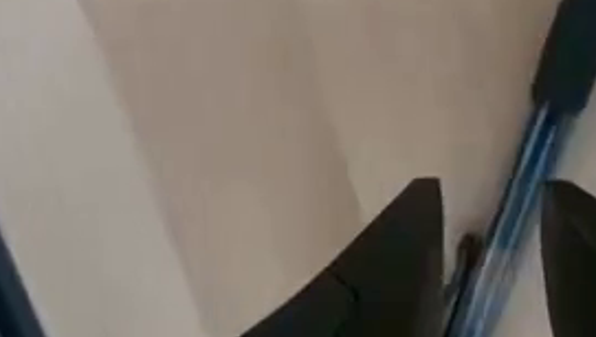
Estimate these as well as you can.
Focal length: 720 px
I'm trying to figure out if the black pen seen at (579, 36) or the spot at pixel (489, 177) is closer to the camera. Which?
the black pen seen at (579, 36)
